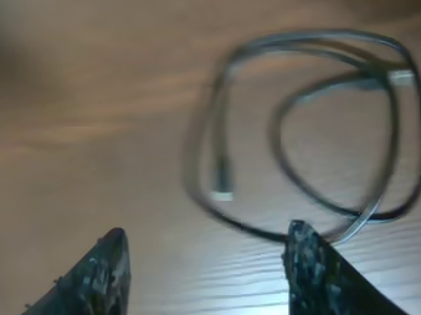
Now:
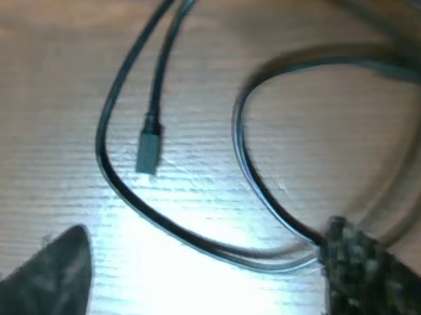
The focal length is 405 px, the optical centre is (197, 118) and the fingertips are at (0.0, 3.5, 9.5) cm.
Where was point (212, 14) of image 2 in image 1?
[246, 81]
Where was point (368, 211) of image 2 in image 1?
[384, 187]
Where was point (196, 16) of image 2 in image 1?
[237, 85]
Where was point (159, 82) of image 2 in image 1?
[222, 131]
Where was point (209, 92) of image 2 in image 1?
[254, 130]
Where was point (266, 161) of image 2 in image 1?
[304, 167]
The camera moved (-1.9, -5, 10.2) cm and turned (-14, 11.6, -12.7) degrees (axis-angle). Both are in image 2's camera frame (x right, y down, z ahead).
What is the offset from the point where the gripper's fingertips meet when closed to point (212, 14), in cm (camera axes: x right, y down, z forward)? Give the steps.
In image 1: (246, 81)
Lens distortion: small
Without the rotation = (246, 81) rotated by (14, -11.6, 12.7) degrees = (183, -19)
Disparity in y = -19 - 14 = -33 px
Pixels from centre = -19 - 118 = -137 px
Depth = (focal length * move down - pixels from centre * move ahead) / disparity = (405 * (-5) - (-137) * 10.2) / (-33) = (-2025 - (-1397.4)) / (-33) = -627.6 / (-33) = 19.0 cm
Right of the camera = (x - centre x) * depth / focal length = (212 - 197) * 19.0 / 405 = 0.7 cm
Down from the camera = (y - centre y) * depth / focal length = (14 - 118) * 19.0 / 405 = -4.9 cm
Offset = (right, down, depth) - fingertips = (0.7, -4.9, 19.0) - (0.0, 3.5, 9.5) = (0.7, -8.4, 9.5) cm
Between the fingers? no
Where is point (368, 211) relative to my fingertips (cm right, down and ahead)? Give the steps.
In image 1: (384, 187)
Lens distortion: small
Without the rotation = (384, 187) rotated by (14, -11.6, 12.7) degrees = (282, 114)
Disparity in y = 114 - 211 = -97 px
Pixels from centre = 114 - 118 = -4 px
Depth = (focal length * move down - pixels from centre * move ahead) / disparity = (405 * (-5) - (-4) * 10.2) / (-97) = (-2025 - (-40.8)) / (-97) = -1984.2 / (-97) = 20.5 cm
Right of the camera = (x - centre x) * depth / focal length = (368 - 197) * 20.5 / 405 = 8.7 cm
Down from the camera = (y - centre y) * depth / focal length = (211 - 118) * 20.5 / 405 = 4.7 cm
Offset = (right, down, depth) - fingertips = (8.7, 4.7, 20.5) - (0.0, 3.5, 9.5) = (8.7, 1.2, 11.0) cm
Between the fingers? no
